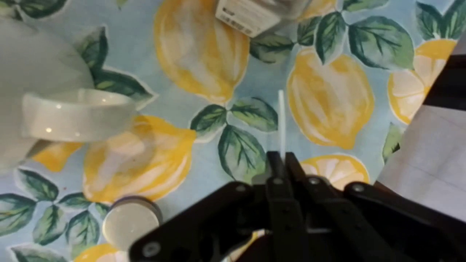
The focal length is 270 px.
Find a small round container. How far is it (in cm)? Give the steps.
Pixel: (131, 222)
Edge pixels: (106, 238), (152, 201)
Size in pixels = sqrt((152 - 106)**2 + (238 - 201)**2) = 59 px
Real size ~ 4.2 cm
Distance from the camera = focal length * real size / size in pixels = 270 * 4.2 / 59 = 19.2 cm
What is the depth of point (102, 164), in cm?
19.5
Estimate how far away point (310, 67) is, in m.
0.200
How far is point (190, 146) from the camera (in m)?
0.201
